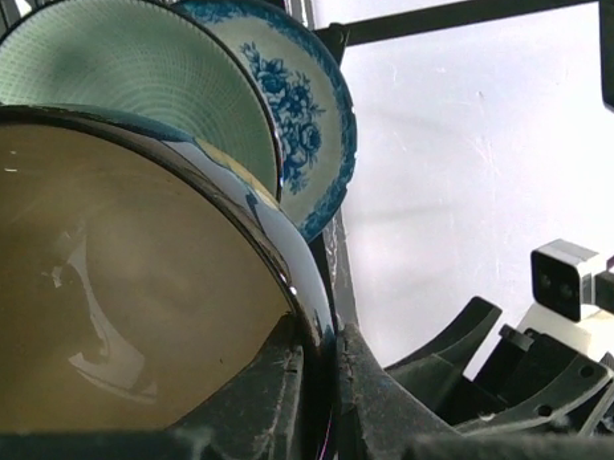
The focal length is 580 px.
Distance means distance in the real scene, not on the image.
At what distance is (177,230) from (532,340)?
0.28 metres

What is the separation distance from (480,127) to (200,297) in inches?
21.47

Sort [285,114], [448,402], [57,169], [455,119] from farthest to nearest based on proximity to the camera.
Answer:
[455,119] → [448,402] → [285,114] → [57,169]

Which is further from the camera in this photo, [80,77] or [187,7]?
[187,7]

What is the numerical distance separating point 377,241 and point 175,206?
0.58 meters

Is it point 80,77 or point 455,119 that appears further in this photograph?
point 455,119

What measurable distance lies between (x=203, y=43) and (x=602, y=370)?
26.2cm

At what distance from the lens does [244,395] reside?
0.09m

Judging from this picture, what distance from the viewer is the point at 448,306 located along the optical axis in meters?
0.70

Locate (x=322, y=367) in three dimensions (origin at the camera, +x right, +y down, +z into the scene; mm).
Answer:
(3, 29, 120)

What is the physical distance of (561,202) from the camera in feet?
2.06

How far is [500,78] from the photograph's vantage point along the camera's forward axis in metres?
0.61

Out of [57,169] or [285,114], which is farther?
[285,114]

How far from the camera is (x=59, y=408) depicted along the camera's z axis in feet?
0.52

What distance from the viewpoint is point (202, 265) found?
0.483ft

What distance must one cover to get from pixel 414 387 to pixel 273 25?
227 millimetres

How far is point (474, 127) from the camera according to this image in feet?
2.08

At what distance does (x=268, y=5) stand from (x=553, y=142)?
1.512ft

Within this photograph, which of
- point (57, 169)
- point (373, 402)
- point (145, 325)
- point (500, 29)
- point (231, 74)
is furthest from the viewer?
point (500, 29)

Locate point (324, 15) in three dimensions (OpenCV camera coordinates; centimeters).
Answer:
(2.0, -23.8, 65.0)

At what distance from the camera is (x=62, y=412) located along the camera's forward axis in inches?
6.28

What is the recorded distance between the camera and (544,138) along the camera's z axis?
24.21 inches

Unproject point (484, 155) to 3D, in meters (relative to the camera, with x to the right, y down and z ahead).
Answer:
(0.199, -0.083, 0.639)
